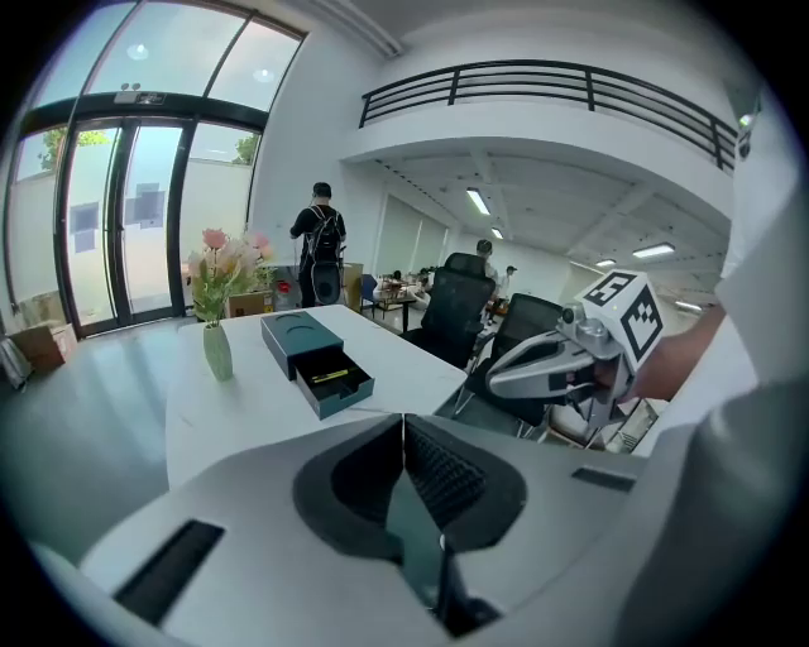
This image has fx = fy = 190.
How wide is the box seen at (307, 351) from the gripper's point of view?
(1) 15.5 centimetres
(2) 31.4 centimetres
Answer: 1
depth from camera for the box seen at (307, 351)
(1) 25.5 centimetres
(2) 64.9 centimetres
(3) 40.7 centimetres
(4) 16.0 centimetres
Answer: 3
